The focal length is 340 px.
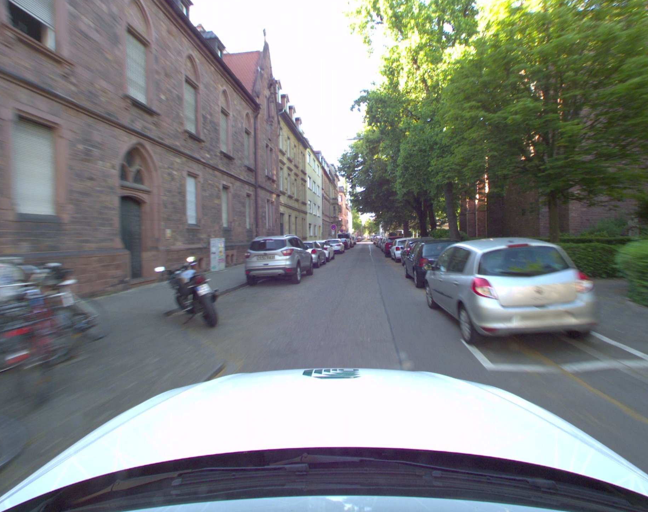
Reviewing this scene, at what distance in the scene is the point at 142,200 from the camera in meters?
10.9

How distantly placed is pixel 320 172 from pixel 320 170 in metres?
0.31

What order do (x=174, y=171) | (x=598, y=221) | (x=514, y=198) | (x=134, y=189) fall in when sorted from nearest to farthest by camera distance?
1. (x=134, y=189)
2. (x=174, y=171)
3. (x=598, y=221)
4. (x=514, y=198)

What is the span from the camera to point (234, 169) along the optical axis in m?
17.6

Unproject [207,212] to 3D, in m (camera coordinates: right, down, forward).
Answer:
(-5.02, -1.88, 14.74)

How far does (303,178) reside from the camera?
3537cm

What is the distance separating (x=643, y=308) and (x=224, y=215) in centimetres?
1545

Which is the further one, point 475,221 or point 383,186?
point 475,221

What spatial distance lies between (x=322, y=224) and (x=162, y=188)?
38.9 meters

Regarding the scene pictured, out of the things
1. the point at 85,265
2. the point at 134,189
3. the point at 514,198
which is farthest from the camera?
the point at 514,198

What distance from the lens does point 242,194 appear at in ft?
61.8

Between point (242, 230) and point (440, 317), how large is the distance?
14.1 metres

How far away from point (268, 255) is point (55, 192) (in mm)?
5704

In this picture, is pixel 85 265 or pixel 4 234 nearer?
pixel 4 234

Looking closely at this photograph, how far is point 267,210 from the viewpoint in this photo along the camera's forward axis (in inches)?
916

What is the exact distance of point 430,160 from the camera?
17432 millimetres

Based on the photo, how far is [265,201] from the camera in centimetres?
2220

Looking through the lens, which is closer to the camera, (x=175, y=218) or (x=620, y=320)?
(x=620, y=320)

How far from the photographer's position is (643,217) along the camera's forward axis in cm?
1398

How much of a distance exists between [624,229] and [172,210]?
2715cm

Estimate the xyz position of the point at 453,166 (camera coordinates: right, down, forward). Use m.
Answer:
(5.36, -3.68, 13.98)

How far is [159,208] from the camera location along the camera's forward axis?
37.4 ft

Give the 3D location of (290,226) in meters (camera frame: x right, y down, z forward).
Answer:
(-3.04, -2.72, 30.89)
